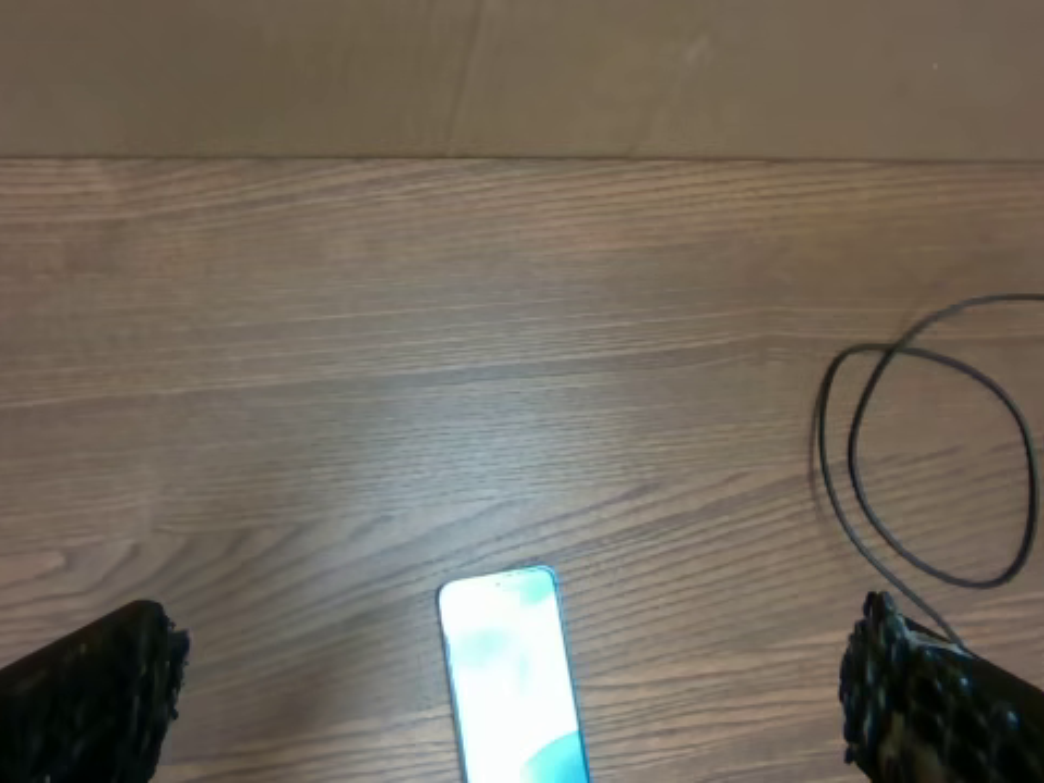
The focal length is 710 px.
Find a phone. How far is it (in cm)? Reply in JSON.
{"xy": [503, 607], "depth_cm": 44.4}
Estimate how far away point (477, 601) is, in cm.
44.2
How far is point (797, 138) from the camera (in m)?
0.571
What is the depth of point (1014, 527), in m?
0.556
